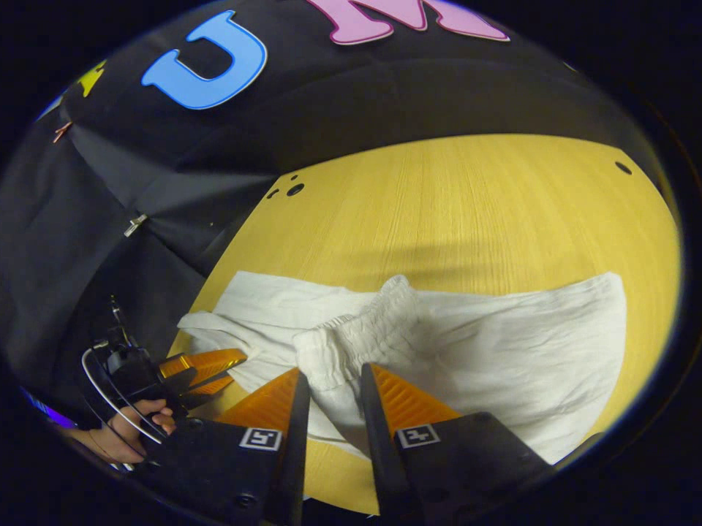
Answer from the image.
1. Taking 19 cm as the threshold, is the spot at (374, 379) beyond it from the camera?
no
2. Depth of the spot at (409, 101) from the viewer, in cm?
around 34.8 cm
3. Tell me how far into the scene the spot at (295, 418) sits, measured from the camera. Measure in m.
around 0.080 m
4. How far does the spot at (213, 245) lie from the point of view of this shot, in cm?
around 72.7 cm
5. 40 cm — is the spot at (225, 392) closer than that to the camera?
yes
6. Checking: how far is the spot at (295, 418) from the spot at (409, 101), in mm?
around 535 mm
